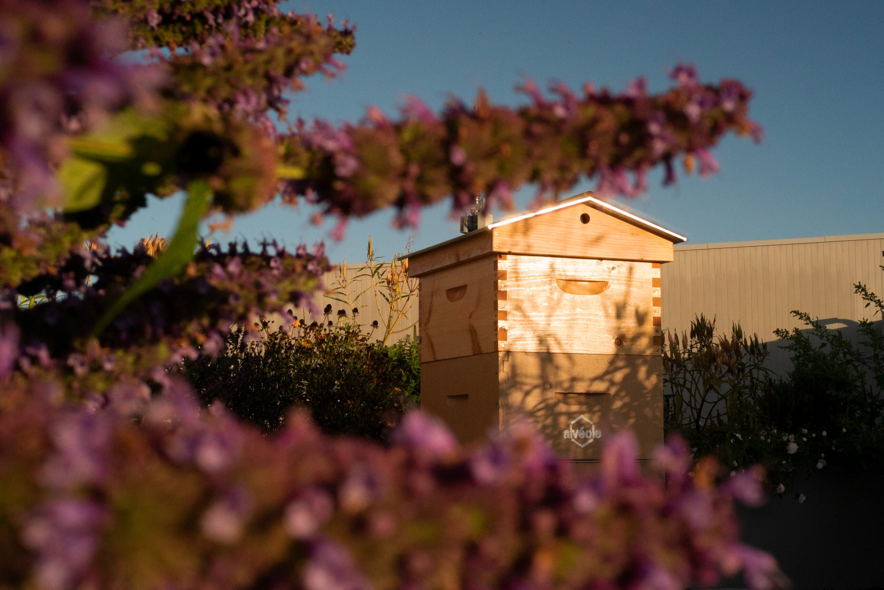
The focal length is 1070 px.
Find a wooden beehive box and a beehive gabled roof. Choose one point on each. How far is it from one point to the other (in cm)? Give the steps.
Wooden beehive box: pixel (546, 325), depth ≈ 260.1 cm
Beehive gabled roof: pixel (557, 237), depth ≈ 261.3 cm
Offset in the image plane ≈ 21.6 cm
Depth offset = 261.3 − 260.1 = 1.2 cm
Distance = √(offset in the image plane² + depth offset²) = √(21.6² + 1.2²) = 21.6 cm
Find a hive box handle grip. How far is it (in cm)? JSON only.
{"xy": [576, 396], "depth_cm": 264.5}
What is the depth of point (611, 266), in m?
2.67
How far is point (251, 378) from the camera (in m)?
3.68
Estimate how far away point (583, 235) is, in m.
2.63
